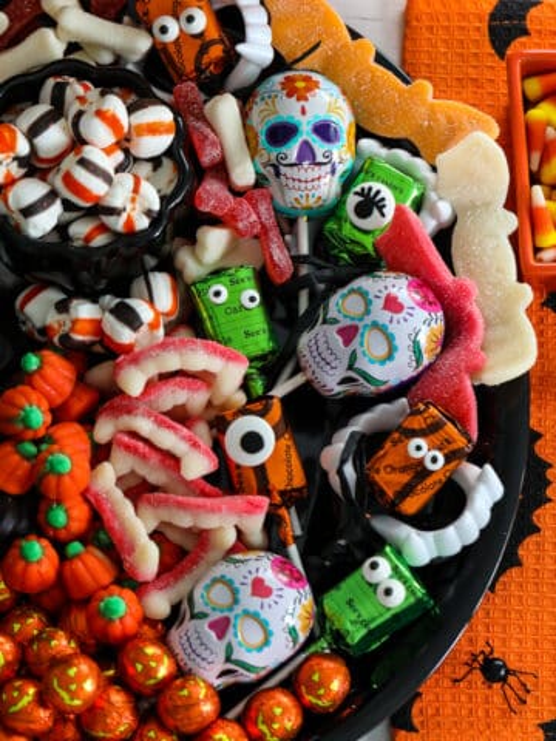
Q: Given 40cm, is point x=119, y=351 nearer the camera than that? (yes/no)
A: No
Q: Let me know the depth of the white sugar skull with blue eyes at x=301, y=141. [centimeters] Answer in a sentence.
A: From where the picture was taken, the white sugar skull with blue eyes at x=301, y=141 is about 67.0cm away.
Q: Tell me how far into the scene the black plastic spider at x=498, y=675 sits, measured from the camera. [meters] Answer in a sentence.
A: Relative to the camera, the black plastic spider at x=498, y=675 sits at a depth of 0.716m.
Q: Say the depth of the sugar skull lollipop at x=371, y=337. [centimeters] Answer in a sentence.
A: The distance from the camera to the sugar skull lollipop at x=371, y=337 is 65.5cm.
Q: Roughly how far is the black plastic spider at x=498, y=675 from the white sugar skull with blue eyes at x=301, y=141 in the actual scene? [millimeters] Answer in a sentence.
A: Measured in 3D, the distance from the black plastic spider at x=498, y=675 to the white sugar skull with blue eyes at x=301, y=141 is 205mm.
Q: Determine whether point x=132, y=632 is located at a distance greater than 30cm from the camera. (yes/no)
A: Yes
